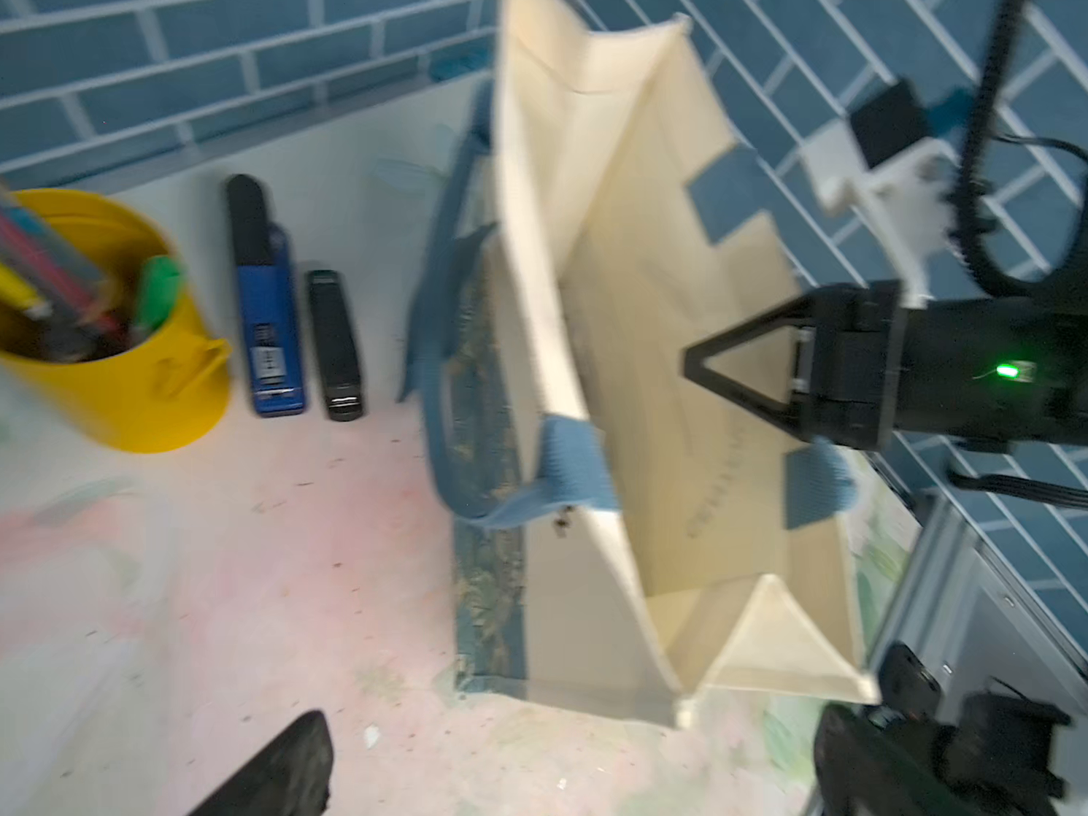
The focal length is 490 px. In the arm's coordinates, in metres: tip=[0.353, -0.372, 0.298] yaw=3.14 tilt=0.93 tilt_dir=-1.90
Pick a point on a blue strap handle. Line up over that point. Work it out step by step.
Blue strap handle: at (570, 482)
Spot straight below the gripper: (412, 670)
Gap right in the image ≈ 0.021 m
Gap up in the image ≈ 0.061 m
Image right, in the arm's axes = (cos(yaw), sin(yaw)) = (cos(3.14), sin(3.14)) = (-1.000, 0.002)
Image up, in the arm's axes = (-sin(yaw), cos(yaw)) = (-0.002, -1.000)
Move = gap right × image right + gap up × image up = 0.021 × (-1.000, 0.002) + 0.061 × (-0.002, -1.000) = (-0.021, -0.061) m
Target = tip + move = (0.353, -0.372) + (-0.021, -0.061) = (0.332, -0.433) m
Length of the move = √((-0.021)² + (-0.061)²) = 0.065 m
Lined up before moving (within 0.02 m)? 0.065 ≥ 0.02, so no
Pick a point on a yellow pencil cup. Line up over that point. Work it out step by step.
Yellow pencil cup: at (143, 399)
Spot straight below the gripper: (412, 670)
Gap right in the image ≈ -0.164 m
Gap up in the image ≈ 0.132 m
Image right, in the arm's axes = (cos(yaw), sin(yaw)) = (cos(3.14), sin(3.14)) = (-1.000, 0.002)
Image up, in the arm's axes = (-sin(yaw), cos(yaw)) = (-0.002, -1.000)
Move = gap right × image right + gap up × image up = -0.164 × (-1.000, 0.002) + 0.132 × (-0.002, -1.000) = (0.164, -0.132) m
Target = tip + move = (0.353, -0.372) + (0.164, -0.132) = (0.517, -0.504) m
Length of the move = √(0.164² + (-0.132)²) = 0.211 m
Lined up before moving (within 0.02 m)? 0.211 ≥ 0.02, so no
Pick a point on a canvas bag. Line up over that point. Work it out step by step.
Canvas bag: at (590, 241)
Spot straight below the gripper: (412, 670)
Gap right in the image ≈ 0.082 m
Gap up in the image ≈ 0.271 m
Image right, in the arm's axes = (cos(yaw), sin(yaw)) = (cos(3.14), sin(3.14)) = (-1.000, 0.002)
Image up, in the arm's axes = (-sin(yaw), cos(yaw)) = (-0.002, -1.000)
Move = gap right × image right + gap up × image up = 0.082 × (-1.000, 0.002) + 0.271 × (-0.002, -1.000) = (-0.083, -0.271) m
Target = tip + move = (0.353, -0.372) + (-0.083, -0.271) = (0.270, -0.643) m
Length of the move = √((-0.083)² + (-0.271)²) = 0.283 m
Lined up before moving (within 0.02 m)? 0.283 ≥ 0.02, so no
